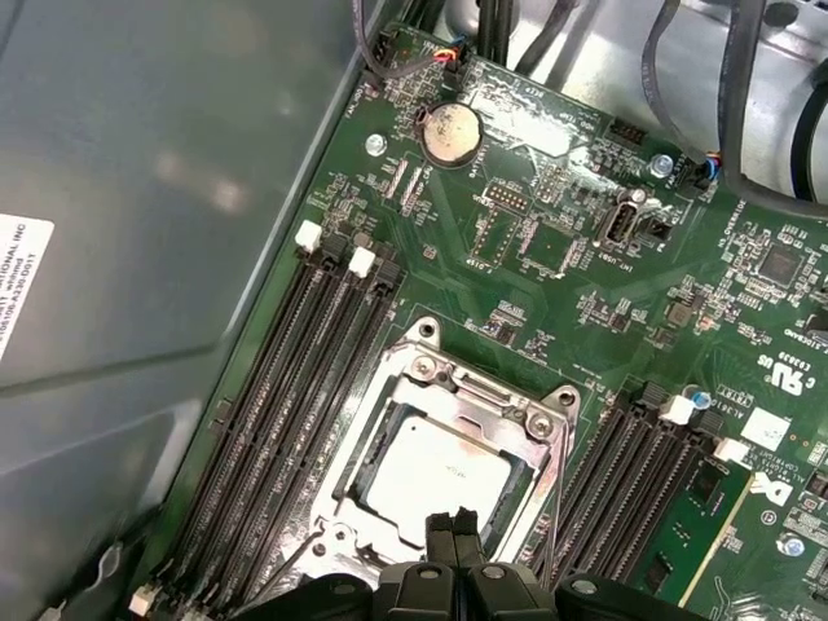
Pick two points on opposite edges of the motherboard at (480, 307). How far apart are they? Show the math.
Actual size ≈ 16.4 cm
Edge pixels: (480, 522), (481, 59)
Size in pixels = √((481 - 480)² + (522 - 59)²) = 463 px
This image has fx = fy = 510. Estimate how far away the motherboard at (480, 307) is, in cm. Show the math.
Depth = focal length · actual size / size in pixels = 510 · 16.4 / 463 = 18.1 cm
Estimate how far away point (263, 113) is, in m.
0.14
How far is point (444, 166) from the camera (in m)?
0.18
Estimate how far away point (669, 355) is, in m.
0.18
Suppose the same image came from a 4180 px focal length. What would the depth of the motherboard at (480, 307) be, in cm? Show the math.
Depth = focal length · actual size / size in pixels = 4180 · 16.4 / 463 = 148.1 cm
